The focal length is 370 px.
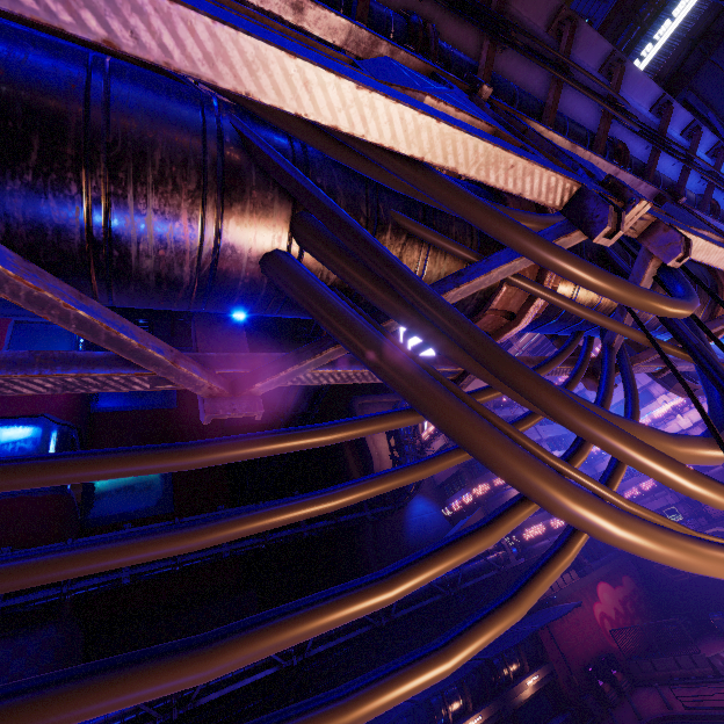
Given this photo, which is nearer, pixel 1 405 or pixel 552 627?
pixel 1 405

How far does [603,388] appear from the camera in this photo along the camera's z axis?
3580mm

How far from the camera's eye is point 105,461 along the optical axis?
5.04ft

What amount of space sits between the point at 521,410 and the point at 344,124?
42851 millimetres

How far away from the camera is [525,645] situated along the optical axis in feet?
79.1

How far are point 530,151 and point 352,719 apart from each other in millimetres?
3358

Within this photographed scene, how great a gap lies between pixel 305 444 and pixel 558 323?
11.1ft

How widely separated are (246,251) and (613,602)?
3823 cm

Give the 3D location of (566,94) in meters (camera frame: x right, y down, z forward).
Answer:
(3.70, -4.84, 6.71)

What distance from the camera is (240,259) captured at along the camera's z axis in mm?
2132

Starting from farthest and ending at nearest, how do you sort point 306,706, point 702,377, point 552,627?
1. point 552,627
2. point 702,377
3. point 306,706

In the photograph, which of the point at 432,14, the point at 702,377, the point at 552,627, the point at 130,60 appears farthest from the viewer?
the point at 552,627

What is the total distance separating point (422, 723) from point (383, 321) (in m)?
25.3

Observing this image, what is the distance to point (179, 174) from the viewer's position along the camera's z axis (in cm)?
182

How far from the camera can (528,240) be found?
1.92 metres

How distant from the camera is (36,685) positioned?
3.30 ft

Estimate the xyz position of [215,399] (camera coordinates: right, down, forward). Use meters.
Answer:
(-0.99, 0.25, 2.49)

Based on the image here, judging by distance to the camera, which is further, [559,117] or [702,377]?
[559,117]

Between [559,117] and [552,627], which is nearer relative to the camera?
[559,117]

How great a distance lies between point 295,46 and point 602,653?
36.1m

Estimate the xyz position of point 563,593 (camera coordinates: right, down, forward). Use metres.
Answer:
(14.57, 16.75, 27.20)

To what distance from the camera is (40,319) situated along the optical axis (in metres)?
28.5

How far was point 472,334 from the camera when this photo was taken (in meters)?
1.61
